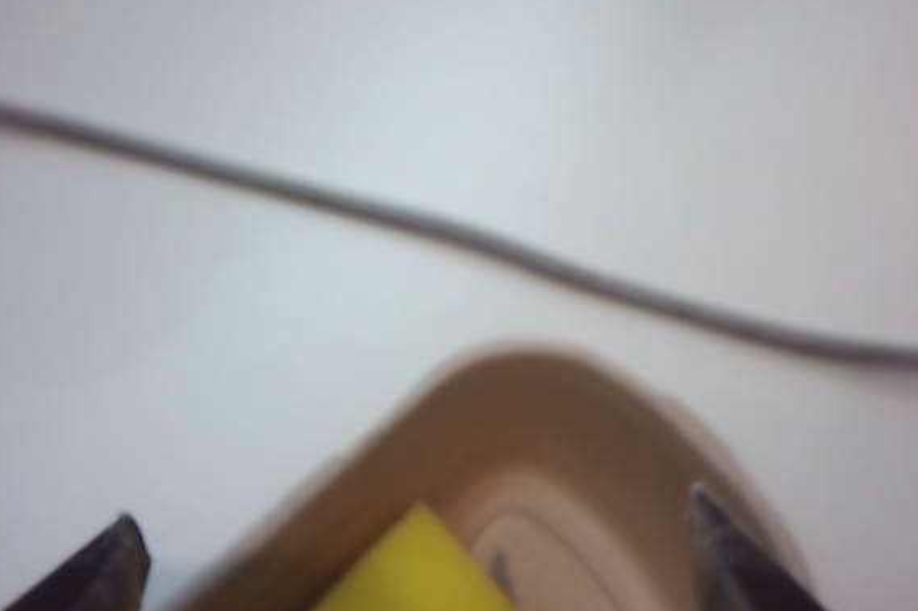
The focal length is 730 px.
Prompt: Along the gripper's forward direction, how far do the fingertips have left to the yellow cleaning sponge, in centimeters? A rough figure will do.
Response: 5

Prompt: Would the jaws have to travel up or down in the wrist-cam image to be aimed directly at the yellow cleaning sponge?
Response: down

